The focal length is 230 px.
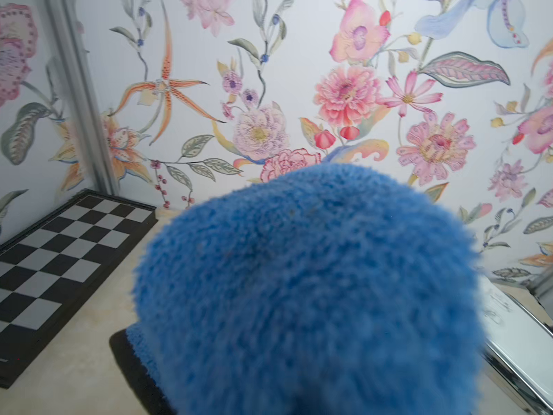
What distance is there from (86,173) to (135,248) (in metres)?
0.214

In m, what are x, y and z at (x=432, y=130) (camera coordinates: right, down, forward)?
(0.317, -0.146, 0.444)

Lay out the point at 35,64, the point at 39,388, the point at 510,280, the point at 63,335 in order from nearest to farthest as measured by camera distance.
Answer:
the point at 39,388
the point at 63,335
the point at 35,64
the point at 510,280

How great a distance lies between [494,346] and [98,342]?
49.1cm

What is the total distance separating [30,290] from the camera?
1.222 ft

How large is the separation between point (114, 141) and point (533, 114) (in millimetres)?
870

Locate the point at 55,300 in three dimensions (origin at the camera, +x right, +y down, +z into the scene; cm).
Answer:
(-32.0, 12.6, 36.8)

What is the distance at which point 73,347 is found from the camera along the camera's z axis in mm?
359

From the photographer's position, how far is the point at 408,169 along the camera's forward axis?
1.624 feet

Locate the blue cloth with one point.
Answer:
(306,287)

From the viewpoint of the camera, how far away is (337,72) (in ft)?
1.353

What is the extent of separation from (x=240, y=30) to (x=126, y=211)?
16.21 inches

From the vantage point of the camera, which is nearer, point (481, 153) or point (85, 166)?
point (481, 153)

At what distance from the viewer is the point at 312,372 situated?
0.173ft

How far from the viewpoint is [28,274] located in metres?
0.390

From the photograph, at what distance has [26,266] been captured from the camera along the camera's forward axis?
1.315 feet

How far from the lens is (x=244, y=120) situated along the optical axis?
0.483m

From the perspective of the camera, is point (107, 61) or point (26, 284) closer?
point (26, 284)
